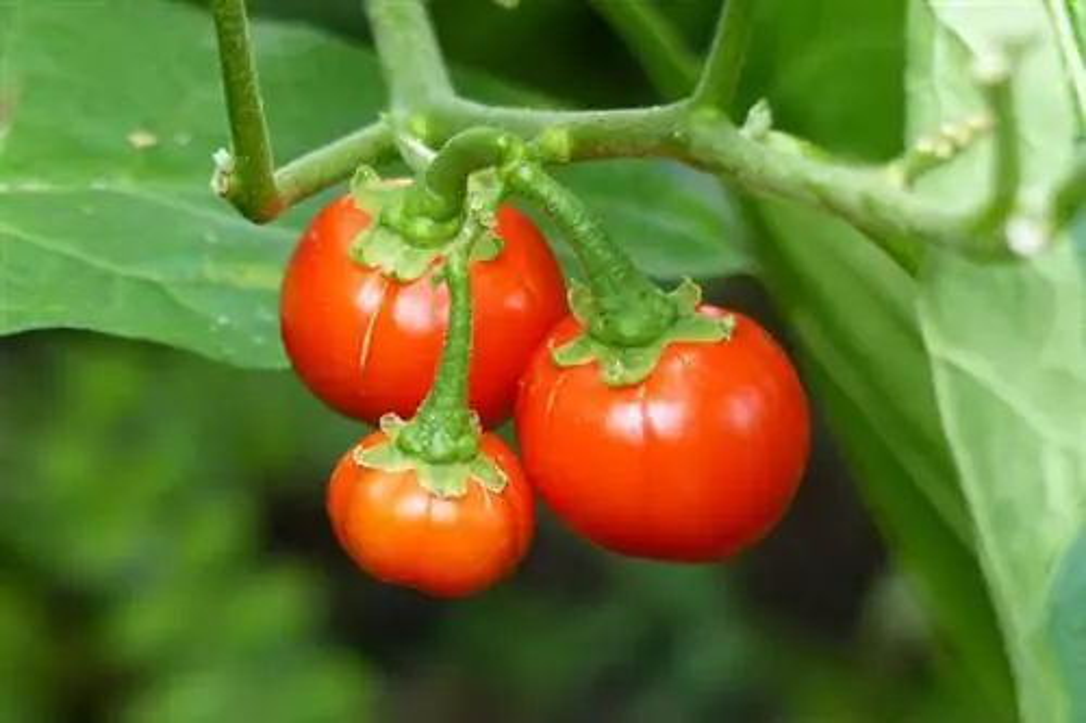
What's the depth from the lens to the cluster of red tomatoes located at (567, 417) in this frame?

about 36.3 centimeters

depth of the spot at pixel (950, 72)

about 37.4 centimeters

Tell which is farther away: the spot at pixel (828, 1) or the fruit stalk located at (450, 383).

the spot at pixel (828, 1)

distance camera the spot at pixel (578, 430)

about 36.2 centimeters

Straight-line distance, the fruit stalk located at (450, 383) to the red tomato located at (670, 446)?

about 2.3 centimeters

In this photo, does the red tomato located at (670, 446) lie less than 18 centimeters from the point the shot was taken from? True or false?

false

